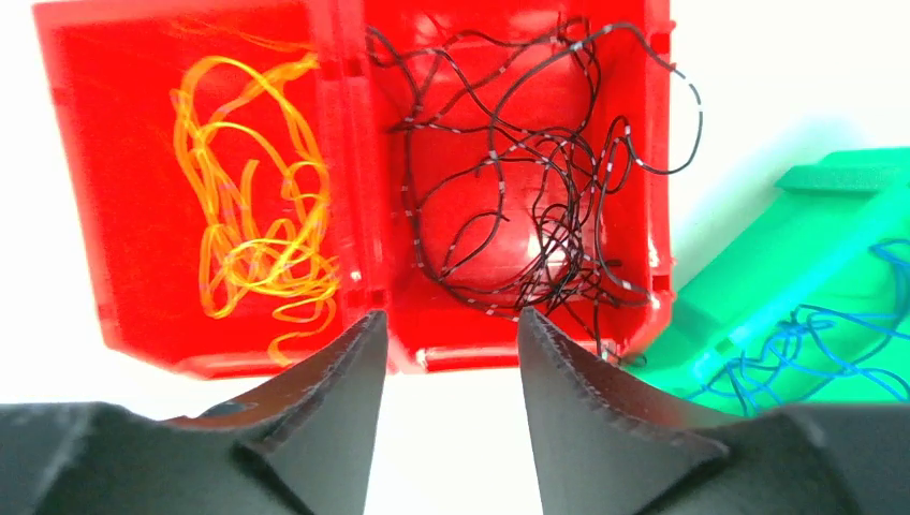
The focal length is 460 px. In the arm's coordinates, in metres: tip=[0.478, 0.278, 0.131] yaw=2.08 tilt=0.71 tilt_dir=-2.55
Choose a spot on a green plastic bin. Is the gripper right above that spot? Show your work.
Green plastic bin: pixel (797, 262)
Where the gripper would land: (467, 260)
Error right in the picture ~ 0.141 m
Error up in the picture ~ 0.011 m
Picture right, in the arm's axes = (cos(yaw), sin(yaw)) = (cos(2.08), sin(2.08)) = (-0.487, 0.873)
Picture up, in the arm's axes = (-sin(yaw), cos(yaw)) = (-0.873, -0.487)
Move = error right * picture right + error up * picture up = 0.141 * (-0.487, 0.873) + 0.011 * (-0.873, -0.487) = (-0.078, 0.118) m
Target = tip + move = (0.478, 0.278) + (-0.078, 0.118) = (0.400, 0.396) m
Distance to move = sqrt((-0.078)**2 + 0.118**2) = 0.141 m
Lined up (within 0.02 m)? 0.141 >= 0.02, so no
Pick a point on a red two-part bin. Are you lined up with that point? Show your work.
Red two-part bin: pixel (121, 45)
Where the gripper would land: (467, 260)
Error right in the picture ~ -0.137 m
Error up in the picture ~ 0.098 m
Picture right, in the arm's axes = (cos(yaw), sin(yaw)) = (cos(2.08), sin(2.08)) = (-0.487, 0.873)
Picture up, in the arm's axes = (-sin(yaw), cos(yaw)) = (-0.873, -0.487)
Move = error right * picture right + error up * picture up = -0.137 * (-0.487, 0.873) + 0.098 * (-0.873, -0.487) = (-0.019, -0.167) m
Target = tip + move = (0.478, 0.278) + (-0.019, -0.167) = (0.459, 0.111) m
Distance to move = sqrt((-0.019)**2 + (-0.167)**2) = 0.168 m
Lined up (within 0.02 m)? 0.168 >= 0.02, so no
